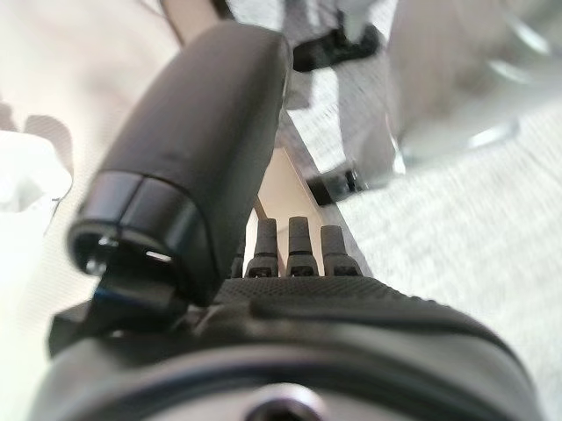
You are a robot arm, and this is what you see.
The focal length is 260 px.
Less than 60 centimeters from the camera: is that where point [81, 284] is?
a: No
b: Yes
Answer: b
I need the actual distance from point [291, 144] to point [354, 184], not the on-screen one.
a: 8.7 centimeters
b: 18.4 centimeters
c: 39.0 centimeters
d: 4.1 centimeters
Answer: b
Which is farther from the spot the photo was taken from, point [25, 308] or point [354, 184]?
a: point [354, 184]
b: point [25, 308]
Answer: a
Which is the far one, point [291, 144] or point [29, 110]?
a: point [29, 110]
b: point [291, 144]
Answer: b
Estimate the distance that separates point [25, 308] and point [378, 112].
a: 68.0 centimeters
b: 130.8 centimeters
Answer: a
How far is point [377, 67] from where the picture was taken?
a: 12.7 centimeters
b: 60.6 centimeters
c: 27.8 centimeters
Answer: b
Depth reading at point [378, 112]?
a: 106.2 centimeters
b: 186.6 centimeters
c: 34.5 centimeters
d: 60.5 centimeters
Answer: d
